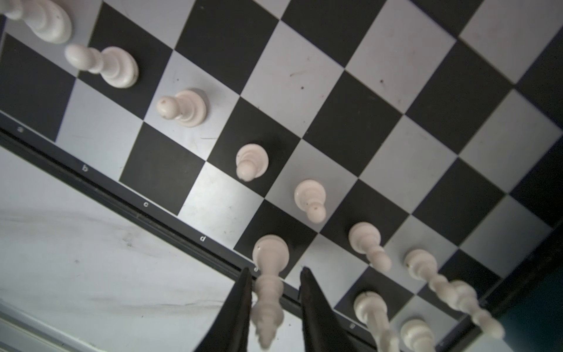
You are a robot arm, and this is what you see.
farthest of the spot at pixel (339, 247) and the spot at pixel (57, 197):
The spot at pixel (57, 197)
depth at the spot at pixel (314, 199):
9.0 cm
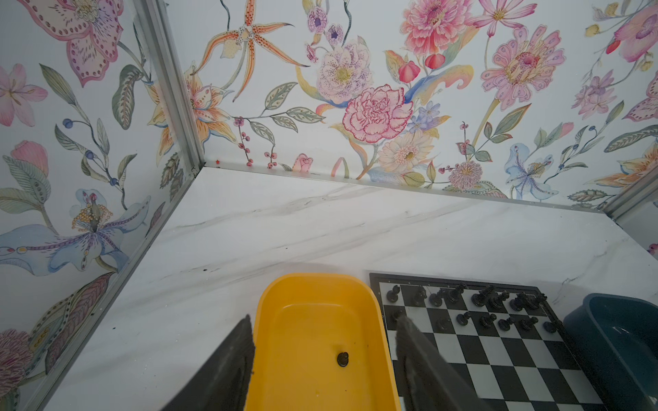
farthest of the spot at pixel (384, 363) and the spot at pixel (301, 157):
The spot at pixel (301, 157)
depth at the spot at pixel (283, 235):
46.2 cm
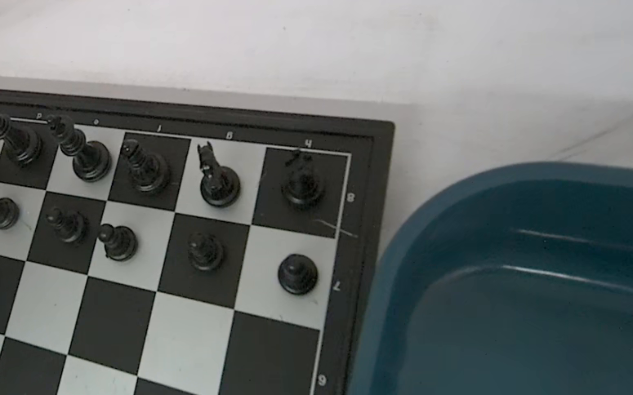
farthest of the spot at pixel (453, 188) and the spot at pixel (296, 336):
The spot at pixel (296, 336)
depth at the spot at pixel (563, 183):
19.9 cm
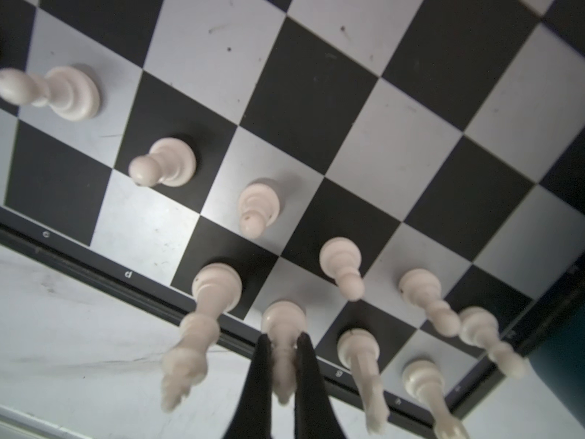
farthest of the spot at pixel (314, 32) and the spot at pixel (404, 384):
The spot at pixel (404, 384)
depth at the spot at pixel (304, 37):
7.7 cm
